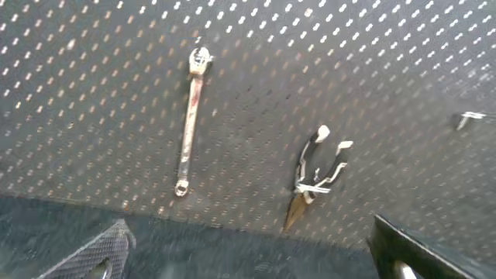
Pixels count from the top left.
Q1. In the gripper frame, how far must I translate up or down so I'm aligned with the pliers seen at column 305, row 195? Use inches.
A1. 5.7 down

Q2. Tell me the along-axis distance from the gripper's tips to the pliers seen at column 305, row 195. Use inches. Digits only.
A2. 8.0

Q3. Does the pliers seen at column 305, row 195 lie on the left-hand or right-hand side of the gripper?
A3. right

